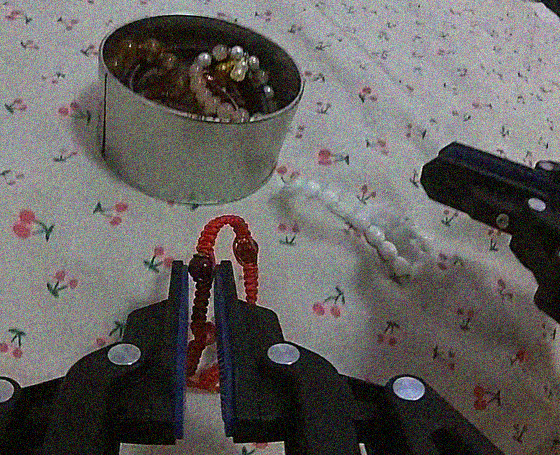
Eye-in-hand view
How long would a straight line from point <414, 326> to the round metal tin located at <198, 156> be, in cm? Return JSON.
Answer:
{"estimate_cm": 11.9}
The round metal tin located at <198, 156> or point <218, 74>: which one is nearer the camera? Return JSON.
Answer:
{"estimate": "round metal tin located at <198, 156>"}
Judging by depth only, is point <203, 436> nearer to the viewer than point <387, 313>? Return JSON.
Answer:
{"estimate": true}
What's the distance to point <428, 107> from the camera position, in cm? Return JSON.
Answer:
{"estimate_cm": 26.4}
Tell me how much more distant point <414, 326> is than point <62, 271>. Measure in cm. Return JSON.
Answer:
{"estimate_cm": 3.6}
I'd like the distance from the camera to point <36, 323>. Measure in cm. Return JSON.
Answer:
{"estimate_cm": 12.6}
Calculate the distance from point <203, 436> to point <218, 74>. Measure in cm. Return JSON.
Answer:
{"estimate_cm": 16.3}
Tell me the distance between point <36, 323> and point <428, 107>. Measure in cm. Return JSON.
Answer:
{"estimate_cm": 26.2}
